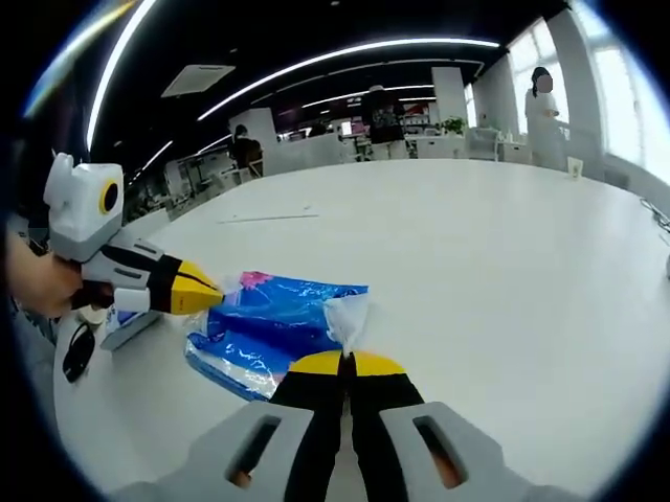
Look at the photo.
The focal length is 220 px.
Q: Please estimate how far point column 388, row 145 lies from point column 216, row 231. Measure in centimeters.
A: 245.8cm
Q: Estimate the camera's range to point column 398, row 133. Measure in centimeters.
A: 222.1cm
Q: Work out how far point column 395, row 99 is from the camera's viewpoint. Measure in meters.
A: 1.982m
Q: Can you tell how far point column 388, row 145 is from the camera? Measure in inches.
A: 93.3in
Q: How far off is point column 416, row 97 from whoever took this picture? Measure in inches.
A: 160.6in
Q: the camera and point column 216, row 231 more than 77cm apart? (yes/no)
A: no
